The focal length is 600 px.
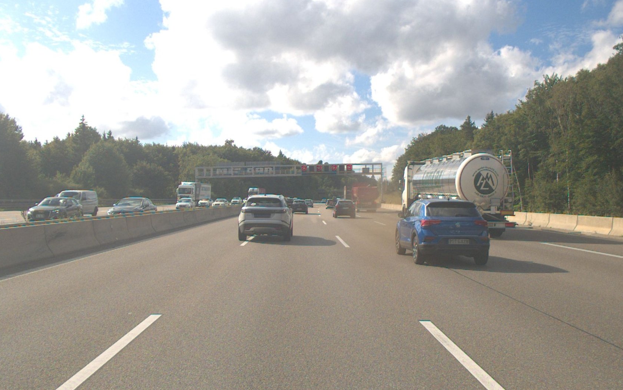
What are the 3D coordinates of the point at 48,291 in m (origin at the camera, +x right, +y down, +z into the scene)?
(-4.27, 1.50, 9.71)

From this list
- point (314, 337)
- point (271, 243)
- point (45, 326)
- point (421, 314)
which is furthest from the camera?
point (271, 243)

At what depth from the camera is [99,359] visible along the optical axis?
18.4ft

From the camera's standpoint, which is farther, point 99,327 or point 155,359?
point 99,327

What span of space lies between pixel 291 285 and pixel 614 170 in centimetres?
5593

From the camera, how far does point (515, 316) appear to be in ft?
26.1

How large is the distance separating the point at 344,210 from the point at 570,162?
118ft

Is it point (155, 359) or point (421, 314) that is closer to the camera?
point (155, 359)

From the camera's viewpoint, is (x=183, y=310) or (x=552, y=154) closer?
(x=183, y=310)

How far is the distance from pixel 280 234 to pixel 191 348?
13959mm

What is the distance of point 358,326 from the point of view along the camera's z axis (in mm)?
7223

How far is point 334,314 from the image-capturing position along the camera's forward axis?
8039 mm

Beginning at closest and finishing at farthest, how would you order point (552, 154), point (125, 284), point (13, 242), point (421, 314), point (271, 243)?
point (421, 314)
point (125, 284)
point (13, 242)
point (271, 243)
point (552, 154)

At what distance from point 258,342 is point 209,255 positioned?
982 centimetres

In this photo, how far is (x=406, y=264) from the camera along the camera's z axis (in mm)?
14584

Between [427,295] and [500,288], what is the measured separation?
1.86 m

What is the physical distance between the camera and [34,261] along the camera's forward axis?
13.8m

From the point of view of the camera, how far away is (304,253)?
16.9 metres

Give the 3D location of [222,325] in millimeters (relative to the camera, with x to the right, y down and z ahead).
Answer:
(-1084, 1522, 7295)

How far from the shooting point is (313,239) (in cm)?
2285

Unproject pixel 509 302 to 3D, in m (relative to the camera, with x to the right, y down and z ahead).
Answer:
(3.01, 1.55, 9.07)

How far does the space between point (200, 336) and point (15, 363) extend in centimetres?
190

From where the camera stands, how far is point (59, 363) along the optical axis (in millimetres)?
5612
